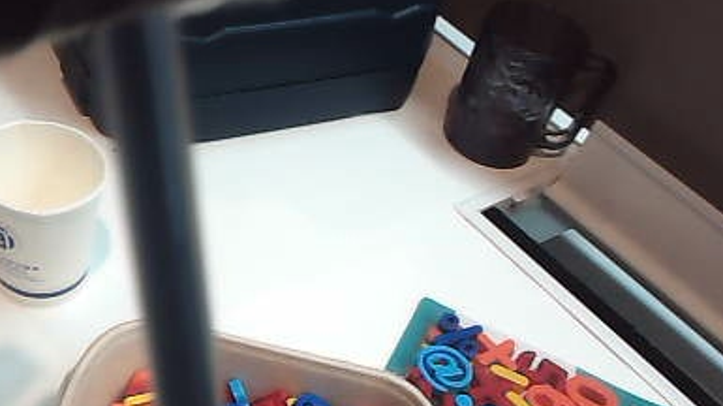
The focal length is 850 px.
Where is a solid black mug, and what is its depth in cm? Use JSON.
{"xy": [532, 64], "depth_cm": 60.2}
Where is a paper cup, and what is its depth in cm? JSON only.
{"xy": [36, 173], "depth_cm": 48.6}
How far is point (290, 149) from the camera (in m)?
0.64
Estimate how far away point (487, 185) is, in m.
0.65
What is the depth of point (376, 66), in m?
0.64
